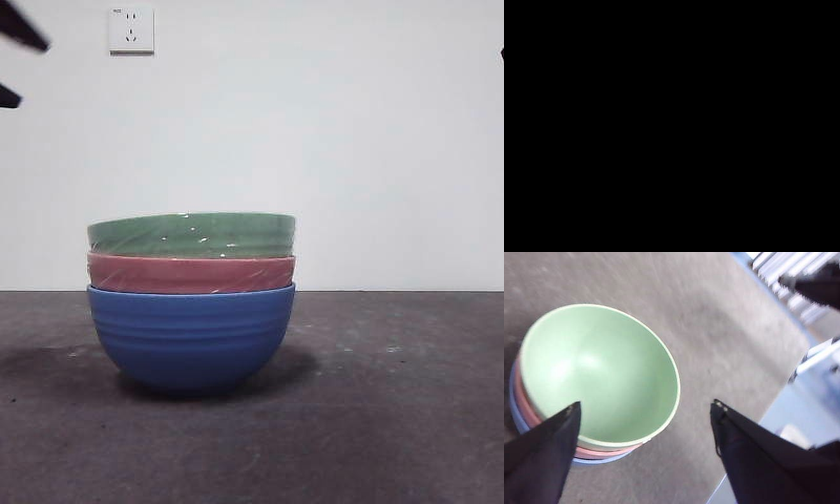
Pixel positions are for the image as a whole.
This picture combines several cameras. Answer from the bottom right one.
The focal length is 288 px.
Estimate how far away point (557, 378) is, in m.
0.329
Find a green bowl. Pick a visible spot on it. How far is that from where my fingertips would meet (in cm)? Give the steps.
Where the fingertips would meet: pixel (646, 410), depth ≈ 13.3 cm
Green bowl: pixel (598, 374), depth ≈ 36.0 cm
Ahead = object depth - fingertip depth = 36.0 - 13.3 = 22.7 cm
Right of the fingertips ≈ -6.0 cm
Down from the fingertips ≈ 0.1 cm
Straight-line distance = sqrt(ahead^2 + right^2 + down^2) = sqrt(22.7^2 + (-6.0)^2 + 0.1^2) = 23.5 cm
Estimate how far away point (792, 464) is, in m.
0.078
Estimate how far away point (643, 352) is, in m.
0.333
